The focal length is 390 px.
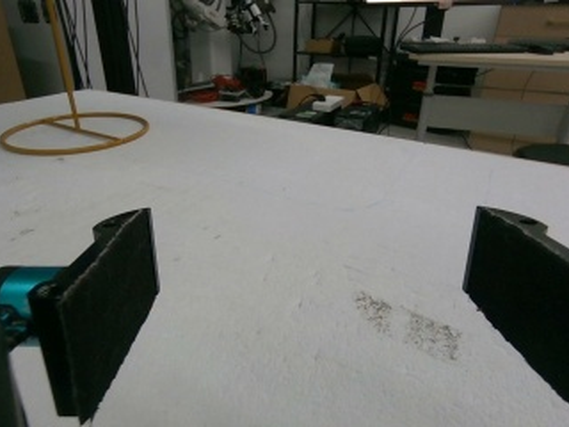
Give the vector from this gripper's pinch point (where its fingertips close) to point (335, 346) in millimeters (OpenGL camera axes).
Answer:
(18, -52, -60)

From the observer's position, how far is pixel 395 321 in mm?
187

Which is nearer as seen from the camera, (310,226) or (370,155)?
(310,226)

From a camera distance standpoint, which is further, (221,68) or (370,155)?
(221,68)

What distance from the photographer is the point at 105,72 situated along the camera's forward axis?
1.407 metres

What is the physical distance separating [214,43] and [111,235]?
3.317m

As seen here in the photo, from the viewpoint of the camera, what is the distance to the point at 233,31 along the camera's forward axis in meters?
2.894

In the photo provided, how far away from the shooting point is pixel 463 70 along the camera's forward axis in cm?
247.8

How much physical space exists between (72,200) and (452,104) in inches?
70.44

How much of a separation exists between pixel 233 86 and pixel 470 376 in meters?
3.092

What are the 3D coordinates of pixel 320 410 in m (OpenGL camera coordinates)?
(0.013, -0.073, -0.145)

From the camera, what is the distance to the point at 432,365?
0.165 meters

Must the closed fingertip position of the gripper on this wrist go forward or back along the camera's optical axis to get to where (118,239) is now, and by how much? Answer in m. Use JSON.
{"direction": "back", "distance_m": 0.033}

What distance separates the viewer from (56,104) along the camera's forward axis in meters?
0.574

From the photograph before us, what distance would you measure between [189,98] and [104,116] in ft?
8.350

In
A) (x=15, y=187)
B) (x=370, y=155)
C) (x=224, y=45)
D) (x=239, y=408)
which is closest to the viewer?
(x=239, y=408)

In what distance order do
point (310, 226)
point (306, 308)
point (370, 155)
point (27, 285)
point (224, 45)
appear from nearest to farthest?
1. point (27, 285)
2. point (306, 308)
3. point (310, 226)
4. point (370, 155)
5. point (224, 45)

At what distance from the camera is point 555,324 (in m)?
0.076

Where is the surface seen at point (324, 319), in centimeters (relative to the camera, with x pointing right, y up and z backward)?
(1.9, -5.1, -18.7)

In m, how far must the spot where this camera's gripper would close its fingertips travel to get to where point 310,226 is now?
0.152

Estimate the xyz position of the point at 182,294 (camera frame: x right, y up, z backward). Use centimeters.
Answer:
(-5.3, -4.2, -19.9)

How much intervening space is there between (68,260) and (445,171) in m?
0.314

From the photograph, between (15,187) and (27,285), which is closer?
(27,285)

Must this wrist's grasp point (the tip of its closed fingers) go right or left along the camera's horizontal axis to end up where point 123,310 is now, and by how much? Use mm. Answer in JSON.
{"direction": "left", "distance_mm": 39}

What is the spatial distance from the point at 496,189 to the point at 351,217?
14.1 centimetres

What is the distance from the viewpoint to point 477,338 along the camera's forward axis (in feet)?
0.587

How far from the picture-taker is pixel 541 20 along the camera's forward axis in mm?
2011
